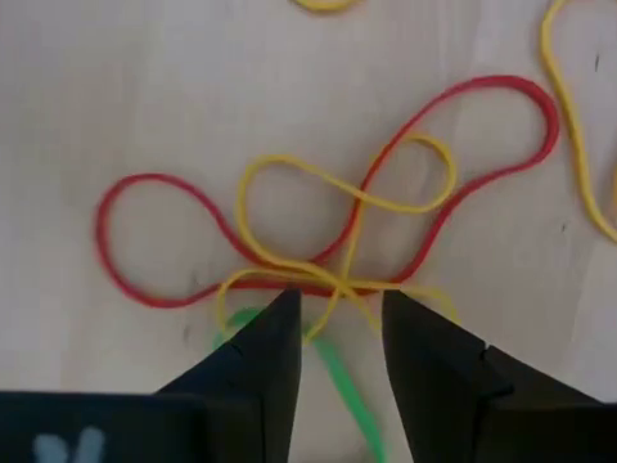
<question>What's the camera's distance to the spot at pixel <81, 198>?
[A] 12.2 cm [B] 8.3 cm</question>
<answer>A</answer>
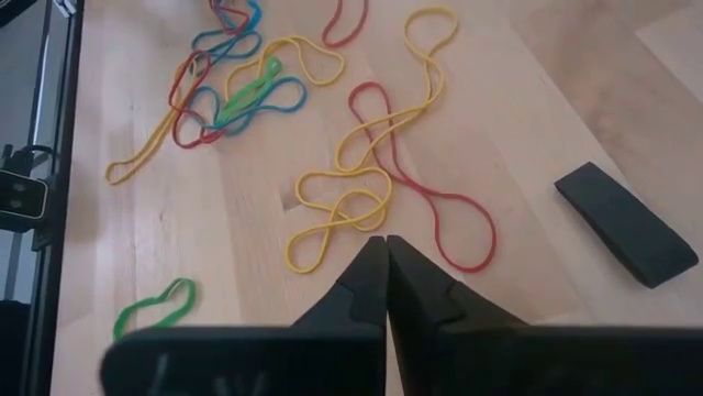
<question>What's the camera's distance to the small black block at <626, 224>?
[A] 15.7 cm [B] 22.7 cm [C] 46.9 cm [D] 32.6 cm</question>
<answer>A</answer>
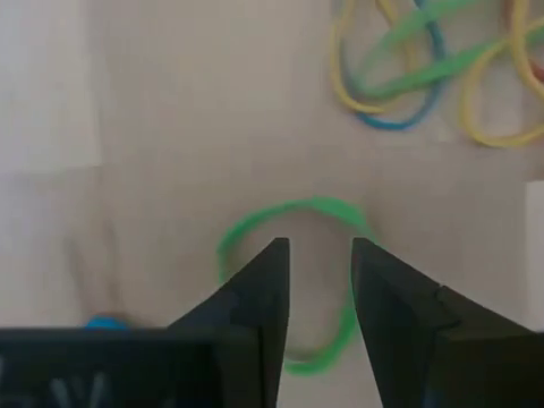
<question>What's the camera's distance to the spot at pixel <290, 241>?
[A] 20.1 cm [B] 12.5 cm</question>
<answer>B</answer>
